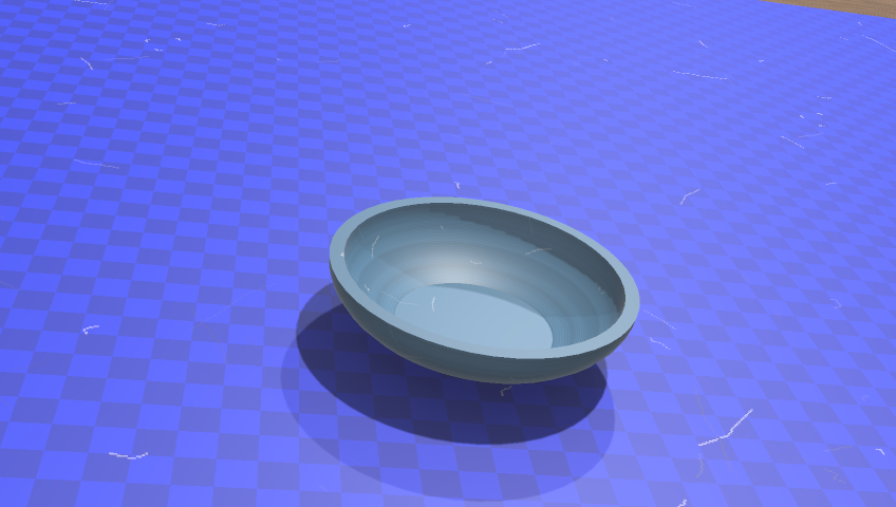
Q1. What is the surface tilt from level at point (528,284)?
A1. 32°

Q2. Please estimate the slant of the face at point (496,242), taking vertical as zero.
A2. 41°

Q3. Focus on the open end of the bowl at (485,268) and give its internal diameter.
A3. 0.08 meters

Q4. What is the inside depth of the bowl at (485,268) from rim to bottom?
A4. 0.02 meters

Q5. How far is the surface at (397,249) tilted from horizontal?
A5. 43°

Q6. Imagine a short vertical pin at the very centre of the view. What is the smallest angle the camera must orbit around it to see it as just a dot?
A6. 62°

